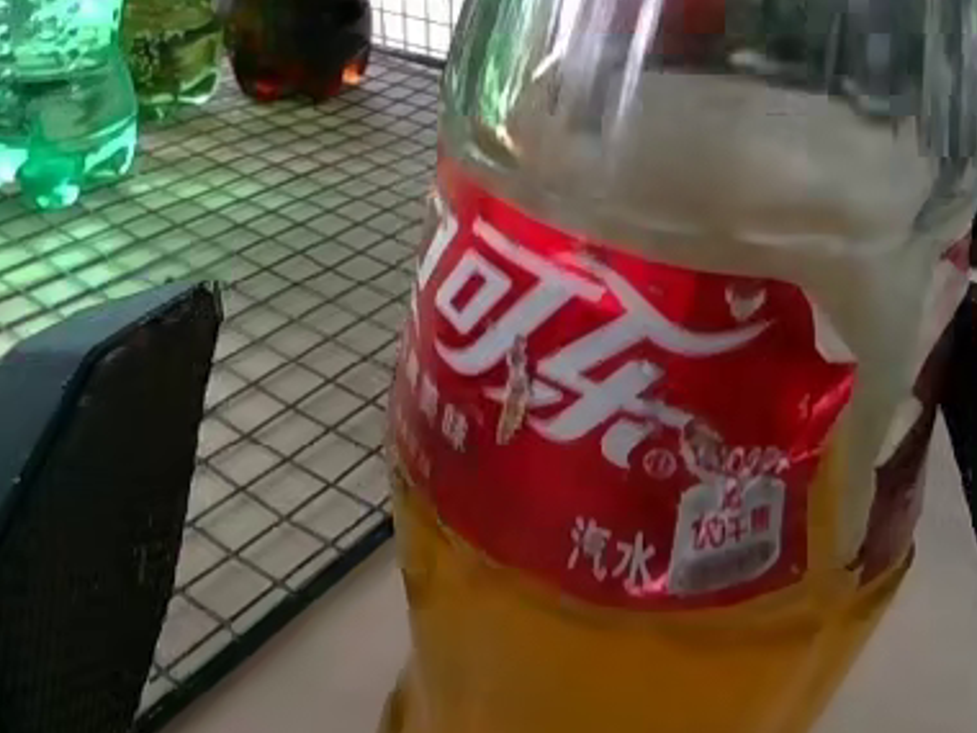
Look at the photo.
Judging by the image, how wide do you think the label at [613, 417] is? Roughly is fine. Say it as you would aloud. four centimetres
